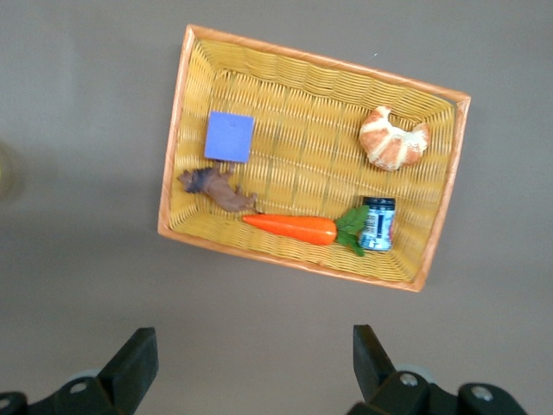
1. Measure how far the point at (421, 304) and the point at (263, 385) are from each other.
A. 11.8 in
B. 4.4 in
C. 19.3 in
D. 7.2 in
A
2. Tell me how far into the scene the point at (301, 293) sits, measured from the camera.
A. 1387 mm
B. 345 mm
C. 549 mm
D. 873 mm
C
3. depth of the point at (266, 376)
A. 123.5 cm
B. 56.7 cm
B
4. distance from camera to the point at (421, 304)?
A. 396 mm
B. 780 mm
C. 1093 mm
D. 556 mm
D
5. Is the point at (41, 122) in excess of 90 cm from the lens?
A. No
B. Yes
A
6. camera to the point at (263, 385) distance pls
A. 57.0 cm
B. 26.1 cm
A
